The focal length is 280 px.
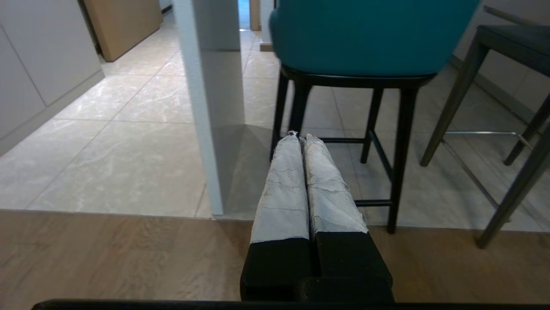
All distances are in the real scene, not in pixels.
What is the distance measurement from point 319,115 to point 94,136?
3.864ft

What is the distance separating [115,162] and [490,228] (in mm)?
1458

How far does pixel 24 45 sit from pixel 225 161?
3.983 feet

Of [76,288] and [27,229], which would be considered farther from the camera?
[27,229]

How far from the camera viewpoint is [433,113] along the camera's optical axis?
1.64m

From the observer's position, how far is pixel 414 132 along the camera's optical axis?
1479mm

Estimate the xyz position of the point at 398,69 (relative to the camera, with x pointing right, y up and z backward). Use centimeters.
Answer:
(26.2, 19.0, -59.5)

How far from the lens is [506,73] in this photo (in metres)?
1.67

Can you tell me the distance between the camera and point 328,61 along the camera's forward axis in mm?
583

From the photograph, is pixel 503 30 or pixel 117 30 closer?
pixel 503 30

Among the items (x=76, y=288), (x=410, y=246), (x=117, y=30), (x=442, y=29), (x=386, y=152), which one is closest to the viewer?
(x=442, y=29)

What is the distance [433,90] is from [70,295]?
216.2 cm

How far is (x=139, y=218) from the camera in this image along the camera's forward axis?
3.272 feet

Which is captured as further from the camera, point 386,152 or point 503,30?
point 386,152

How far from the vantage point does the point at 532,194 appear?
3.724 feet

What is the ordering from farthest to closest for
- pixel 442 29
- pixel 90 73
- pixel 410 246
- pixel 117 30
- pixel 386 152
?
pixel 117 30 → pixel 90 73 → pixel 386 152 → pixel 410 246 → pixel 442 29

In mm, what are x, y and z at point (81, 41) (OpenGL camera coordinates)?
(-1192, 720, -1699)

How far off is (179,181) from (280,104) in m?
0.52

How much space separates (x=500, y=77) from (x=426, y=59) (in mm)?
1593

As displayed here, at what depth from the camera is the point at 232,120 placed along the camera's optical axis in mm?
1112

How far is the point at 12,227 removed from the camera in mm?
957

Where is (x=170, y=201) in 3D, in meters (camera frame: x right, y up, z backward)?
(-0.400, -0.162, -1.061)

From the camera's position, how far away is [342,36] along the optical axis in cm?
54.4
